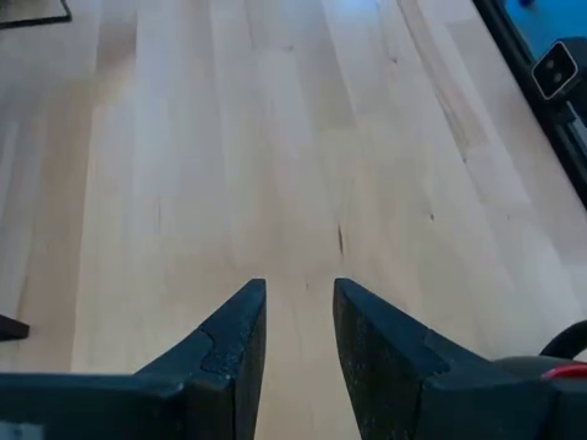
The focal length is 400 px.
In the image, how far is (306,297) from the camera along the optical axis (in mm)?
337

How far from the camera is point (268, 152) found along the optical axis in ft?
1.320

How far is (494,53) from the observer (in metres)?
0.474

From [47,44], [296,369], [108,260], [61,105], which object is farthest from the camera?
[47,44]

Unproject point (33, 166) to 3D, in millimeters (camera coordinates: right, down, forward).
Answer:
(-269, -55, 386)

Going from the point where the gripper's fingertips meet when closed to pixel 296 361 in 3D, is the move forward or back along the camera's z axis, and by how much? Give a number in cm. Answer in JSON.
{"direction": "forward", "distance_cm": 20.3}

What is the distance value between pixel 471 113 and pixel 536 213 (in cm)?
12.4

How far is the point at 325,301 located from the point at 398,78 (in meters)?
0.269

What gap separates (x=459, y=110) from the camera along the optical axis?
0.434m

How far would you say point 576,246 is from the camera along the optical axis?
36.8 centimetres

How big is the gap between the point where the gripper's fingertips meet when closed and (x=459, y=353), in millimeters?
50

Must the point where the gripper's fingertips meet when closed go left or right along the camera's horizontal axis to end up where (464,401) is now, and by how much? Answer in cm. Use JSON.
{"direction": "right", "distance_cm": 2.0}

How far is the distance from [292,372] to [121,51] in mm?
413

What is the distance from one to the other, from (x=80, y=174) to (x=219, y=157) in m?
0.143

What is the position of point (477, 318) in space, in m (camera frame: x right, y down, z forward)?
(0.150, 0.081, 0.335)

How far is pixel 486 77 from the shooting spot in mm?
457

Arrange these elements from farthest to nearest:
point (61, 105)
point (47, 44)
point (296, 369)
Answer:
point (47, 44), point (61, 105), point (296, 369)

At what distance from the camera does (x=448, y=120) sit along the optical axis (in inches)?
16.82

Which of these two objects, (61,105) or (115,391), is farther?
(61,105)

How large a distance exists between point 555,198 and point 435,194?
111mm

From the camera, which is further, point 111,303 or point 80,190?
point 80,190

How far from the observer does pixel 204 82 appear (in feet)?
1.452

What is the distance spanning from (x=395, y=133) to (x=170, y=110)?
241 mm

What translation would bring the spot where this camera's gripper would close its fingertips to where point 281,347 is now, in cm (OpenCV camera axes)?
(-1.1, 8.2, 20.7)

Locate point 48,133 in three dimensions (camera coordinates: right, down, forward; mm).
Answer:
(-265, -93, 406)

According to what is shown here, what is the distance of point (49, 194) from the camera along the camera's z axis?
0.372 meters
